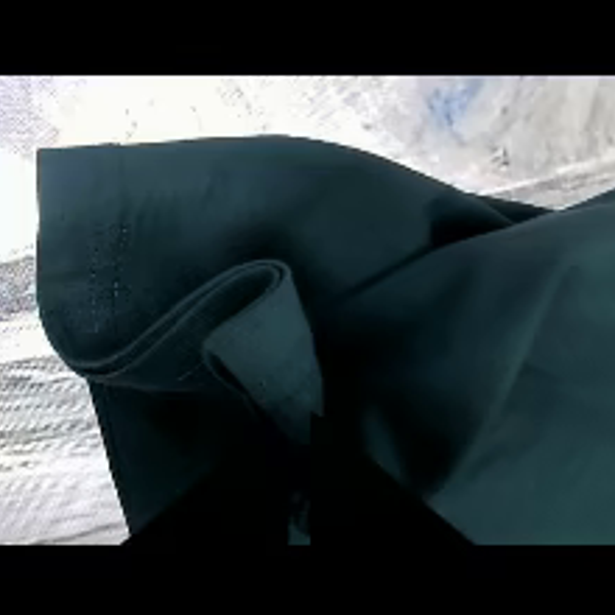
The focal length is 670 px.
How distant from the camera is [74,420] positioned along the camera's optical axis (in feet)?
0.647

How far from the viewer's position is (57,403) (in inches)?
7.64

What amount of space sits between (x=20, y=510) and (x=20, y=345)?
54 millimetres

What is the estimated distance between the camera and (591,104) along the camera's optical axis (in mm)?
216

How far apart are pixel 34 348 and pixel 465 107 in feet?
0.472

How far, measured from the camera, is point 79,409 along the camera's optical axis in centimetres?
19.7

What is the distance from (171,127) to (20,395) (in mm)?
87

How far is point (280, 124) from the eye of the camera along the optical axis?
7.40 inches

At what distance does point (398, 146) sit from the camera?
0.201 m

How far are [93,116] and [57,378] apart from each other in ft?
0.244

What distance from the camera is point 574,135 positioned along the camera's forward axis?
8.58 inches

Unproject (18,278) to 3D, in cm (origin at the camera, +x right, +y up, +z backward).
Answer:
(-7.8, 0.8, -18.0)

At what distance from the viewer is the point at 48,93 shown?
0.551 ft

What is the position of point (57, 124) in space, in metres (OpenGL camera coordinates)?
(-0.064, 0.047, -0.171)

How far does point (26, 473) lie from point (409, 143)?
0.495 feet

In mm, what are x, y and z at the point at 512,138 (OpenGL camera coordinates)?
(64, 53, -212)

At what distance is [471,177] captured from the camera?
0.211m

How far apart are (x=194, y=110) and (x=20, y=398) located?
9.5cm
